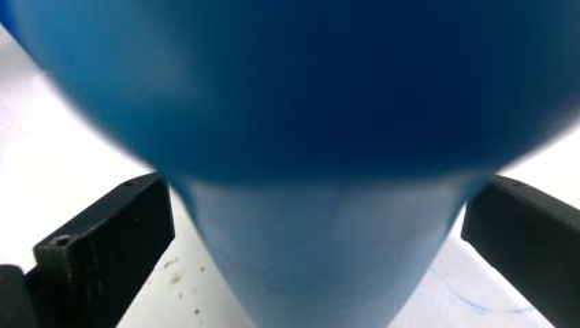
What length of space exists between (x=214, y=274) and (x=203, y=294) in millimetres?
11

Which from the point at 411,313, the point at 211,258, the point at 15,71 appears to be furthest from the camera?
the point at 15,71

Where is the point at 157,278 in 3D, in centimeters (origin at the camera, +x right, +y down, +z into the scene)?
(-7.2, 6.3, 16.3)

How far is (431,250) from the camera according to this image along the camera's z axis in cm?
16.2

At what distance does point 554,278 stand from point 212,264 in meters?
0.146

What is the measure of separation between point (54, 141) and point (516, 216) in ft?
0.961

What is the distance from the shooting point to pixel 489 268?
15.4cm

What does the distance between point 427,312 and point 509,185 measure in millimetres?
91

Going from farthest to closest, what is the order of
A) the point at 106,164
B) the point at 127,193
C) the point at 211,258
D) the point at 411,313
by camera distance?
the point at 106,164
the point at 211,258
the point at 411,313
the point at 127,193

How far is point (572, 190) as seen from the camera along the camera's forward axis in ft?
0.580

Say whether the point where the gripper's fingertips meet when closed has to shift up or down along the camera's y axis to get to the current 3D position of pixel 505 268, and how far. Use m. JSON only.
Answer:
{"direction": "down", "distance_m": 0.022}

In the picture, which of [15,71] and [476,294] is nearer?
[476,294]

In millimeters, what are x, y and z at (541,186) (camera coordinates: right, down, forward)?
(153, 14, 180)

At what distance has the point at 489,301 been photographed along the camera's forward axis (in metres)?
0.145

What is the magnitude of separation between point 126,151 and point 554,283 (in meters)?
0.243

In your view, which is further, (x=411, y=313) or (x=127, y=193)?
(x=411, y=313)

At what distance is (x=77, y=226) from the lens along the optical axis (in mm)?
63

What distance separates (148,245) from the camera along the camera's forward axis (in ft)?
0.268

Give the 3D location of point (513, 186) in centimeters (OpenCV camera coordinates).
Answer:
(6.1, 0.6, 8.1)

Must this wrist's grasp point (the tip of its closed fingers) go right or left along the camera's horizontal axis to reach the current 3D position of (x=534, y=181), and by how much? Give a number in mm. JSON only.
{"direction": "right", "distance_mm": 143}

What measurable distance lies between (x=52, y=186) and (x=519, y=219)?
26.0 cm

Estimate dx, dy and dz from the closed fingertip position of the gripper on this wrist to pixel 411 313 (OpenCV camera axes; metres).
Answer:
(0.050, 0.067, 0.032)

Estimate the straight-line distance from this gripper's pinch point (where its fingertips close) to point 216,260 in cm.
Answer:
9.3

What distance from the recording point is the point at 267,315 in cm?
14.9

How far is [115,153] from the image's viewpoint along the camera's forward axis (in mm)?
221

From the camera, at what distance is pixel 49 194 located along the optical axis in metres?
0.202

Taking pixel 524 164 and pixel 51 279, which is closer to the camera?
pixel 51 279
